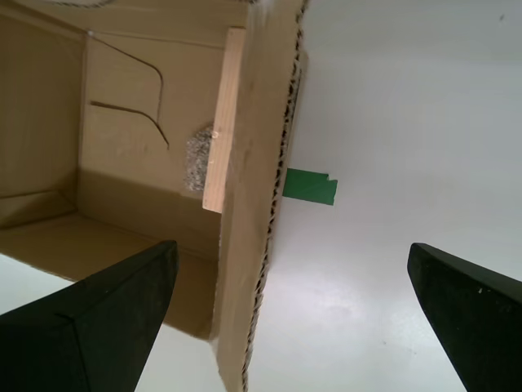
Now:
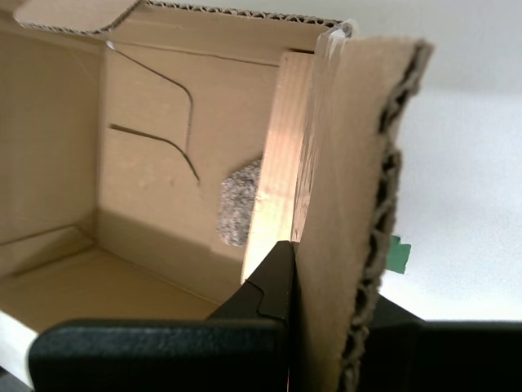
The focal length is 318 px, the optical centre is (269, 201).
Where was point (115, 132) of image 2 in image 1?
[95, 108]
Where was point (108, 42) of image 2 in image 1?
[90, 31]
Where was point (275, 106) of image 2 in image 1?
[224, 69]
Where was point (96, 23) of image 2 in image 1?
[96, 1]
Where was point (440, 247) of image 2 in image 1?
[354, 183]
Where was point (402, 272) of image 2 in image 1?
[331, 204]
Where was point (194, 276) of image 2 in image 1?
[165, 228]
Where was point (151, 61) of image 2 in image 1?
[127, 47]
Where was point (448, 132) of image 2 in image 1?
[354, 95]
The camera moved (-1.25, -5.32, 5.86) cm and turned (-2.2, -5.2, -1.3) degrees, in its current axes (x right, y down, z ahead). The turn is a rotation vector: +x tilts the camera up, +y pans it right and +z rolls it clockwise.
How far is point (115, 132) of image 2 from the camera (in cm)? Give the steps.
Same point in image 1: (95, 108)
Lens distortion: small
Corrected for the turn = (95, 108) rotated by (2.2, 5.2, 1.3) degrees = (131, 95)
Disparity in y = 95 - 132 = -37 px
Pixels from centre = 95 - 201 = -106 px
Depth = (focal length · move down - pixels from centre · move ahead) / disparity = (318 · (-5.32) - (-106) · 5.86) / (-37) = (-1691.76 - (-621.16)) / (-37) = -1070.6 / (-37) = 28.9 cm
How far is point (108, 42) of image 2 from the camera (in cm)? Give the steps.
Same point in image 1: (90, 31)
Lens distortion: too large to triangulate
Depth ≈ 26.8 cm
